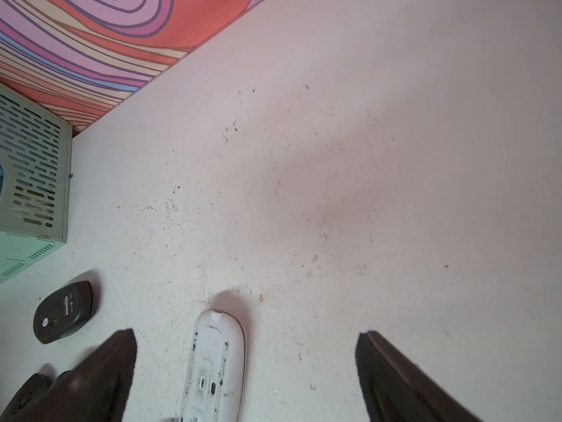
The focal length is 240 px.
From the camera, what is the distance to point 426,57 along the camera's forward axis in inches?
9.79

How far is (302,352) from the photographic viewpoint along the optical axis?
208mm

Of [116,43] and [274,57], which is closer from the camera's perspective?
[274,57]

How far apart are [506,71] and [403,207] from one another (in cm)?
13.4

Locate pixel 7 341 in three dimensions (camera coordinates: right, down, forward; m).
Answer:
(-0.453, 0.202, 0.334)

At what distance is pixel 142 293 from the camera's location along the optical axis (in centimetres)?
27.7

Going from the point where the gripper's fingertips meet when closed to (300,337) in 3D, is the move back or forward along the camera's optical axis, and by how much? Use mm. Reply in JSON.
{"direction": "forward", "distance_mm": 117}

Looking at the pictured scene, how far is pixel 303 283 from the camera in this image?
0.224m

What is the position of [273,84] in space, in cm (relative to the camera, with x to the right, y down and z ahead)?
(-1.2, -14.9, 30.1)

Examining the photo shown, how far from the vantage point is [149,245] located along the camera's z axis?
29.4 centimetres

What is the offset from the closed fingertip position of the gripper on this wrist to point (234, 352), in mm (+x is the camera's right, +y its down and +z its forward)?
(-29, 63, 105)

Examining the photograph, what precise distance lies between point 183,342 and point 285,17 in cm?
40.5

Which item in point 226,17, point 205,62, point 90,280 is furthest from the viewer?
point 226,17

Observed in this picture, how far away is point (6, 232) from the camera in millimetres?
282

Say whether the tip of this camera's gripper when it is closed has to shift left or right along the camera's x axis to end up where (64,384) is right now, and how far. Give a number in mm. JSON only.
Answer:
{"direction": "left", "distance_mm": 51}

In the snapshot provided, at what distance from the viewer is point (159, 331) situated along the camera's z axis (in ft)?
0.836

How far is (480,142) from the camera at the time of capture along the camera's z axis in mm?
214

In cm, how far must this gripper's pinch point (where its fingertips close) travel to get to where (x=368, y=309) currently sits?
13.8

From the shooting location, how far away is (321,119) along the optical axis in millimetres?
265

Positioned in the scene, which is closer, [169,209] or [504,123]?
[504,123]

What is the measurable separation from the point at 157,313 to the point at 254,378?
134 millimetres

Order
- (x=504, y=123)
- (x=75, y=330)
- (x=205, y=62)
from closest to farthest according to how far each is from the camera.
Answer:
1. (x=504, y=123)
2. (x=75, y=330)
3. (x=205, y=62)

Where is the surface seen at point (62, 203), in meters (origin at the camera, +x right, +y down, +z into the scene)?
(-0.386, -0.012, 0.369)

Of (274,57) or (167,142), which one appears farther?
(167,142)

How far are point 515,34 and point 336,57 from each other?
14.7 cm

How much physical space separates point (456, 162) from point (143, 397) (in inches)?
14.53

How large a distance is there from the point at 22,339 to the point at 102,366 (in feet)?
1.489
